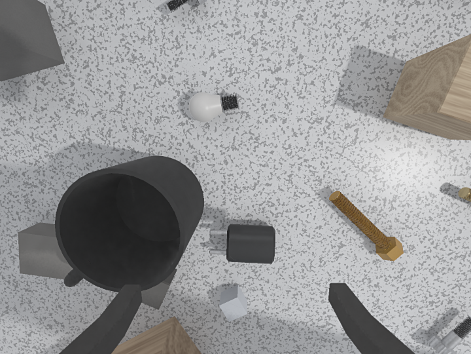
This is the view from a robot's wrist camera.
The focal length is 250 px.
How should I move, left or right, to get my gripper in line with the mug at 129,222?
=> Left.
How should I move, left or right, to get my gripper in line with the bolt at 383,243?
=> Right.
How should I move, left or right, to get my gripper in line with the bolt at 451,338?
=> Right.
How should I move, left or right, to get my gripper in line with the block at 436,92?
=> Right.
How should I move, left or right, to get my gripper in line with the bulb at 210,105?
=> Left.
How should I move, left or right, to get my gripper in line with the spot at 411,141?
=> Right.
